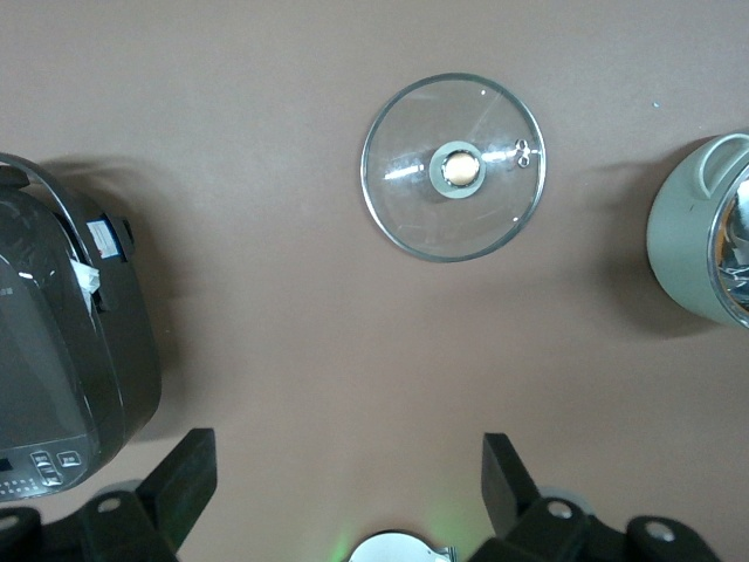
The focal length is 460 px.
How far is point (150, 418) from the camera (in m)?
0.607
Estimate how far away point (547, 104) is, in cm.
57.8
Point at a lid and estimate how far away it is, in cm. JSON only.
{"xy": [453, 158], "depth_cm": 54.2}
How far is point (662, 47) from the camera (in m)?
0.564
